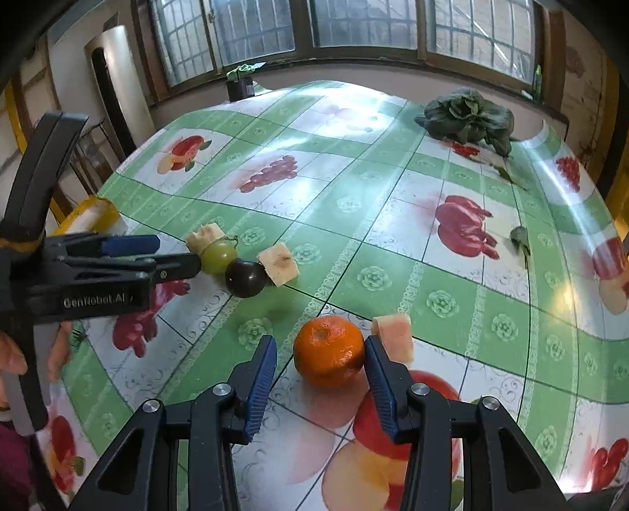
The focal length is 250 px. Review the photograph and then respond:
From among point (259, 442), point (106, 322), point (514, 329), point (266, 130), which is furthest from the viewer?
point (266, 130)

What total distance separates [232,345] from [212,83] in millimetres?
1763

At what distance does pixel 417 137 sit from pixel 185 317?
0.392m

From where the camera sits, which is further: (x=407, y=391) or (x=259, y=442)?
(x=259, y=442)

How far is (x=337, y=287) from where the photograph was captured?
0.160 metres

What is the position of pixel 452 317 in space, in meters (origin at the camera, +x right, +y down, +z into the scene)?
(0.088, 0.038, 0.135)

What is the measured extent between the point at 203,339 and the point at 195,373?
0.024 m

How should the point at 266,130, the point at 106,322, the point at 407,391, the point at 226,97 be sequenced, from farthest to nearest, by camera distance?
the point at 226,97 > the point at 266,130 > the point at 106,322 > the point at 407,391

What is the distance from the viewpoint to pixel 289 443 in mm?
97

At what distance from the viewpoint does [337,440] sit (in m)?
0.096

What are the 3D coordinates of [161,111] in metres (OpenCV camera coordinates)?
(-1.257, -1.242, 1.489)

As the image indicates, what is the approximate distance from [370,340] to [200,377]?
10.4 centimetres

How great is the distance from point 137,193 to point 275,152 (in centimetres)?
22.8

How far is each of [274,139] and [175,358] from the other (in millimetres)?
330

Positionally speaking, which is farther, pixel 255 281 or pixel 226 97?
pixel 226 97

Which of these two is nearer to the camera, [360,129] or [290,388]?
[290,388]

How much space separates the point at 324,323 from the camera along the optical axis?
0.109m

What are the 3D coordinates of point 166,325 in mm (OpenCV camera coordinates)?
(-109, 49, 152)

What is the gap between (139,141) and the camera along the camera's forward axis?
4.539ft

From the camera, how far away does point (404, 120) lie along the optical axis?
38.4 centimetres

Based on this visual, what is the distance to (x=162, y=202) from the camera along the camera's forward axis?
28.3 cm

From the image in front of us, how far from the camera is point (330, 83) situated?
44.8 centimetres

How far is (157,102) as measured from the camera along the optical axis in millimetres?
1426
